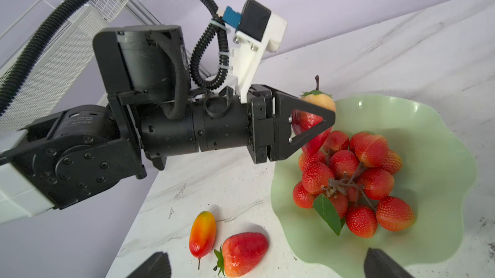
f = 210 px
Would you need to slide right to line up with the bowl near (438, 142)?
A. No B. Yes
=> B
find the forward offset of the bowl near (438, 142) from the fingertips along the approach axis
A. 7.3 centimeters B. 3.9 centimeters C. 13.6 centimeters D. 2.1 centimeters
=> C
